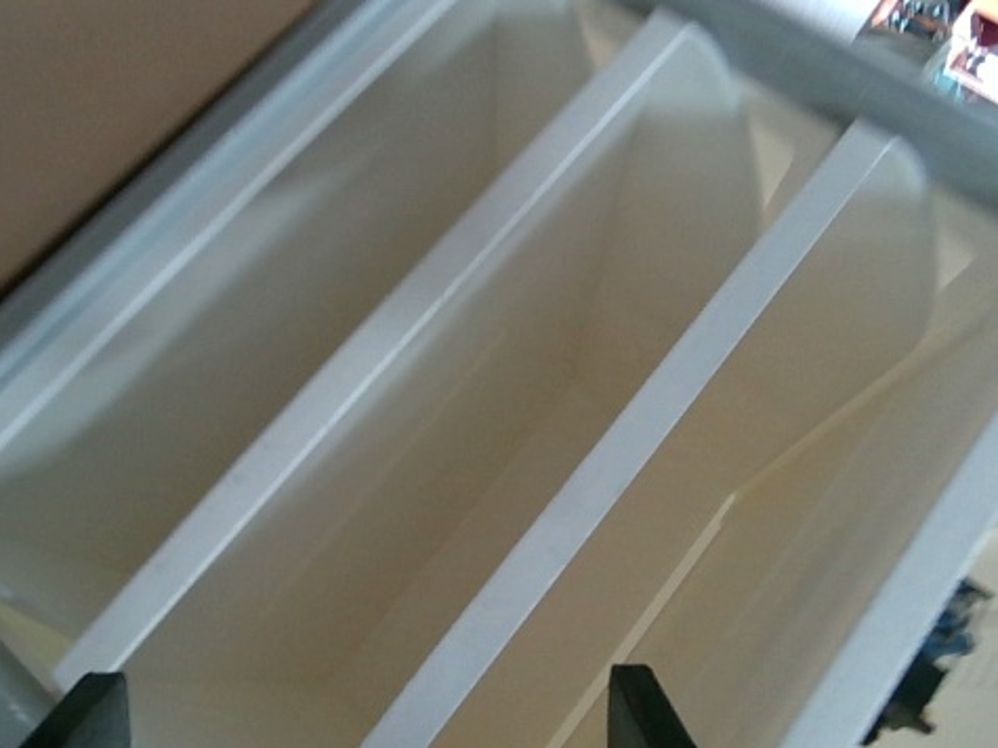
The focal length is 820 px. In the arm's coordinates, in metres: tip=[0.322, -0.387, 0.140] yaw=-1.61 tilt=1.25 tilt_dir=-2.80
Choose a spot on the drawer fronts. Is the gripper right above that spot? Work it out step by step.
Drawer fronts: pixel (377, 372)
Spot straight below the gripper: (373, 686)
Error right in the picture ≈ 0.053 m
Error up in the picture ≈ -0.005 m (measured parallel to the ground, though from here the point appears above the landing spot)
Picture right, in the arm's axes = (cos(yaw), sin(yaw)) = (cos(-1.61), sin(-1.61)) = (-0.039, -0.999)
Picture up, in the arm's axes = (-sin(yaw), cos(yaw)) = (0.999, -0.039)
Move = error right × picture right + error up × picture up = 0.053 × (-0.039, -0.999) + (-0.005) × (0.999, -0.039) = (-0.007, -0.053) m
Goal = tip + move = (0.322, -0.387) + (-0.007, -0.053) = (0.315, -0.440) m
Length of the move = √((-0.007)² + (-0.053)²) = 0.053 m
Lined up (within 0.02 m)? 0.053 ≥ 0.02, so no
